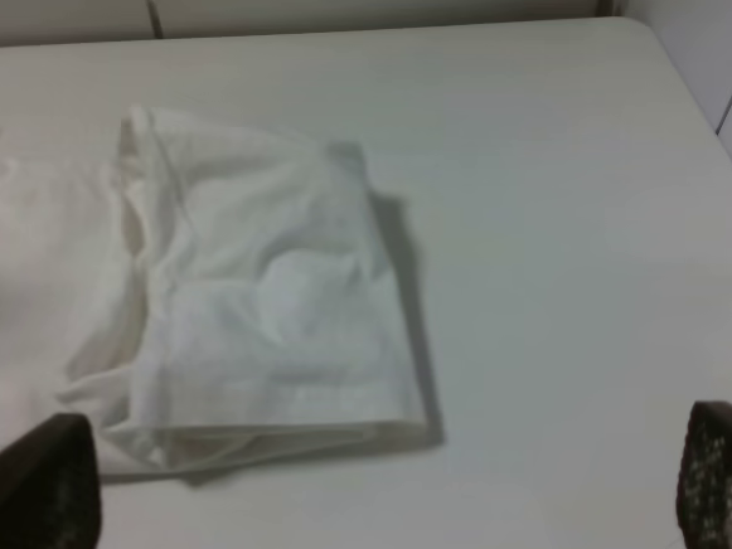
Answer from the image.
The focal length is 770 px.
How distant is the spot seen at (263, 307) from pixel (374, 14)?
Roughly 39.5 cm
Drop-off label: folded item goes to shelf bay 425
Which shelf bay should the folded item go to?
Shelf bay 425
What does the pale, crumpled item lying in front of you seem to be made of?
It seems to be made of soft fabric.
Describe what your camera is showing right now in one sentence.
A white, loosely folded piece of fabric lies on the left of a plain pale surface, with dark gripper tips at the lower left and right edges.
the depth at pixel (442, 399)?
Roughly 43.0 cm
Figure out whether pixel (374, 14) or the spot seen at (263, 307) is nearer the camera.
The spot seen at (263, 307)
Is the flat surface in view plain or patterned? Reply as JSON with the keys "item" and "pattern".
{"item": "flat surface", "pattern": "plain"}
